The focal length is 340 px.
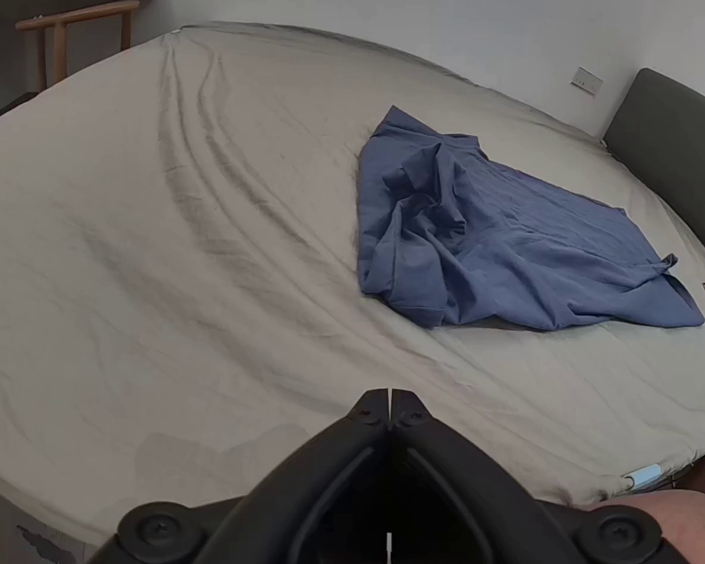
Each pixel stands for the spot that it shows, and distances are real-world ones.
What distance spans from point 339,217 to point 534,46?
1.444 meters

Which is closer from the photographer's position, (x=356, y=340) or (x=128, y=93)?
(x=356, y=340)

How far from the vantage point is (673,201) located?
2.991 feet

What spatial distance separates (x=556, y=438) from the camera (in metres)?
0.221

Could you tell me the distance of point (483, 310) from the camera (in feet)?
0.937

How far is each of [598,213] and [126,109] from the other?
35.30 inches

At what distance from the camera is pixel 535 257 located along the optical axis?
0.370m

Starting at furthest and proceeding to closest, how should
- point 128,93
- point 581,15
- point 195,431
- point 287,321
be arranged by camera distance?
point 581,15 → point 128,93 → point 287,321 → point 195,431

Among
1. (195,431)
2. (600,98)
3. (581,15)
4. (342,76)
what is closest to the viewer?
(195,431)

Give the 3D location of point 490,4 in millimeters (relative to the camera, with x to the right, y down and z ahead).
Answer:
(538, -1127, 975)

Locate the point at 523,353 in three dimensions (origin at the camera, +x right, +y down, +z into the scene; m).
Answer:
(0.154, 0.069, 0.277)

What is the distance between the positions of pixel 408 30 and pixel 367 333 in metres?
1.362

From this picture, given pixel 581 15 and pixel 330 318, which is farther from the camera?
pixel 581 15

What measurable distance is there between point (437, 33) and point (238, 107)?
43.24 inches

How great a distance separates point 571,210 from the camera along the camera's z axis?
538mm

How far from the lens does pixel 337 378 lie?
22.7 cm

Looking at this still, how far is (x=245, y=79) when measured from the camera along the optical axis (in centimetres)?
57.6

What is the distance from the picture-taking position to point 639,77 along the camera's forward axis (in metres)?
1.014

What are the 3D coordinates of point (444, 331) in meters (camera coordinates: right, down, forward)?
(0.076, 0.043, 0.276)

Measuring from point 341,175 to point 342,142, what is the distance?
97 mm

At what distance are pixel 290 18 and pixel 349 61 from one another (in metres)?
0.491

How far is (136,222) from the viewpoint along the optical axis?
270 mm

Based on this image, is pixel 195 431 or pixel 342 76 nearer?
pixel 195 431
